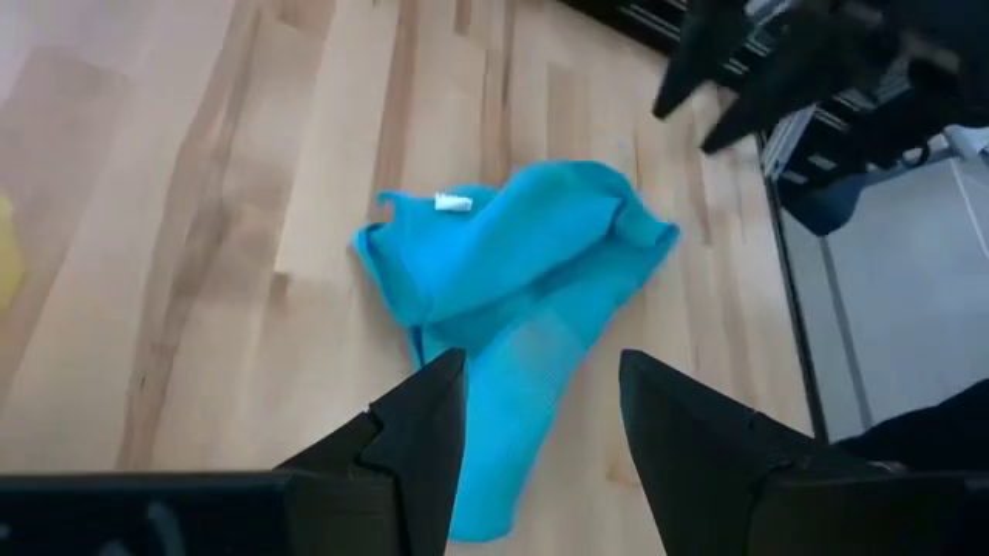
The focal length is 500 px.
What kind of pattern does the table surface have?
It has light and darker brown wood strips with visible grain.
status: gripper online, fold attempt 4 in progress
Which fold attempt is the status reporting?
It's reporting fold attempt 4.
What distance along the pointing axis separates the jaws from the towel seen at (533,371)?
Roughly 14 centimetres.
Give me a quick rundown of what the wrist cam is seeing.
A crumpled blue cloth with a small white tag lies on a light wooden tabletop, with the black gripper fingers open at the bottom of the view. More dark hardware shows at the upper right, and part of something yellow is at the left edge. Beyond the table edge on the right there's a pale grey floor.
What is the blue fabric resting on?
A wooden tabletop
